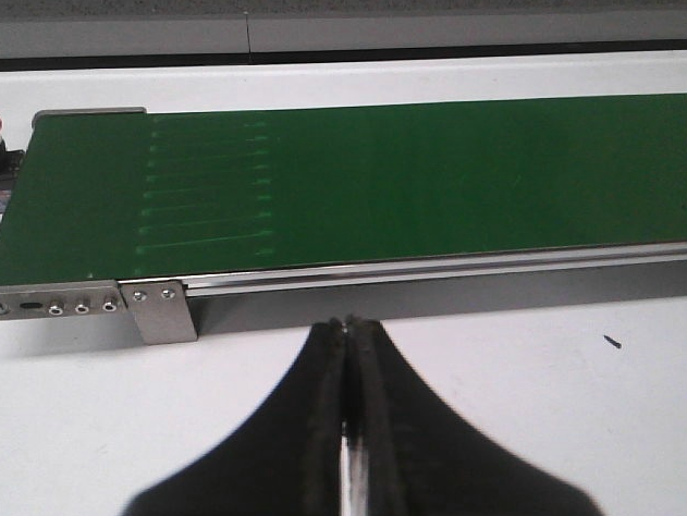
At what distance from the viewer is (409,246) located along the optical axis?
330 millimetres

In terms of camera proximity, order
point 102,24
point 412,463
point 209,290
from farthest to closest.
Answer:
point 102,24, point 209,290, point 412,463

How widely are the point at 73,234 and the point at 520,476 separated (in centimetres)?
32.0

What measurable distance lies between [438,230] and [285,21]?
12.39 inches

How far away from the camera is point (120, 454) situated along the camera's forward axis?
31.4 centimetres

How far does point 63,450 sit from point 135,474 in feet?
0.149

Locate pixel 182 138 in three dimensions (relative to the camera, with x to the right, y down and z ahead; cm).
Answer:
(-11.5, -8.5, 38.0)

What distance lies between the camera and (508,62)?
22.71 inches

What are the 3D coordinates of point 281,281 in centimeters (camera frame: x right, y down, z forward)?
(-3.7, 1.4, 32.1)

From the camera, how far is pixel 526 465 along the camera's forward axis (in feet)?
0.214

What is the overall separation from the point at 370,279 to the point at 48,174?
0.223 meters

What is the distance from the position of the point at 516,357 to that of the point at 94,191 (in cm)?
30.0

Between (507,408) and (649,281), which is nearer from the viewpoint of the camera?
(507,408)

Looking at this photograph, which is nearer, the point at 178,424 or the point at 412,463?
the point at 412,463

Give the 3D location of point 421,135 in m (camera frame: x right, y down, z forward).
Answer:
(0.058, -0.091, 0.395)

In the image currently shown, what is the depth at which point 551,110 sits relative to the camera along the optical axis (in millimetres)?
421

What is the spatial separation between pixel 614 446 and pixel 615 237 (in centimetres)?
12.8

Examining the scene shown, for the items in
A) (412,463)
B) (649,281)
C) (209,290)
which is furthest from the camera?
(649,281)

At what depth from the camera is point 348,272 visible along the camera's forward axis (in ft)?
1.060

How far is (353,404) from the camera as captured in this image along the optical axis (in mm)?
103

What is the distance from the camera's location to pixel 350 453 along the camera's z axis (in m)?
0.105

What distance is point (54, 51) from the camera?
20.71 inches

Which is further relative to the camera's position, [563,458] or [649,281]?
[649,281]
